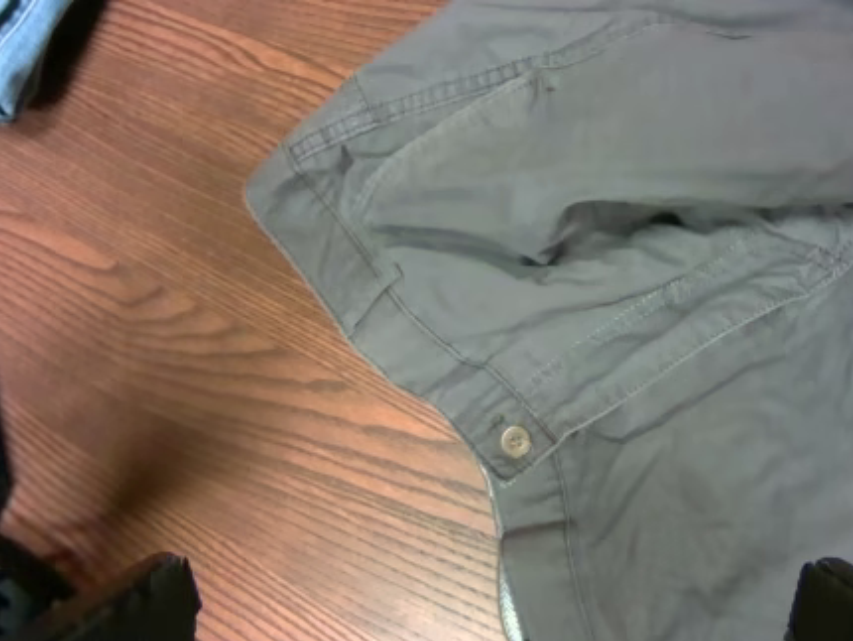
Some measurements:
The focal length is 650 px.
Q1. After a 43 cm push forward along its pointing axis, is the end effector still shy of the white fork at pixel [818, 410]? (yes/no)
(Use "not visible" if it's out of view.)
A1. not visible

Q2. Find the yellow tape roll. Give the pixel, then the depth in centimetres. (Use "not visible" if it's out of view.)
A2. not visible

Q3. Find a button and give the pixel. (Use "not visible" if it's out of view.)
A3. [514, 441]

